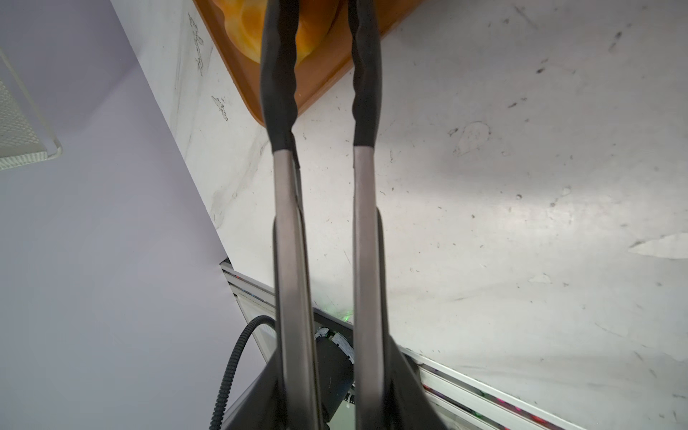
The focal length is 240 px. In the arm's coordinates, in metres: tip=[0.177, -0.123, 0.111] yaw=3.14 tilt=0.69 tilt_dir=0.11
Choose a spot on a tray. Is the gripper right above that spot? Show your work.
Tray: at (321, 69)
Where the gripper would land: (428, 230)
Offset right in the picture ≈ -0.085 m
Offset up in the picture ≈ 0.086 m
Picture right, in the arm's axes = (cos(yaw), sin(yaw)) = (cos(3.14), sin(3.14)) = (-1.000, 0.002)
Picture up, in the arm's axes = (-sin(yaw), cos(yaw)) = (-0.002, -1.000)
Move = offset right × picture right + offset up × picture up = -0.085 × (-1.000, 0.002) + 0.086 × (-0.002, -1.000) = (0.085, -0.086) m
Goal = tip + move = (0.177, -0.123) + (0.085, -0.086) = (0.262, -0.209) m
Distance to move = √(0.085² + (-0.086)²) = 0.121 m
Lined up (within 0.02 m)? 0.121 ≥ 0.02, so no
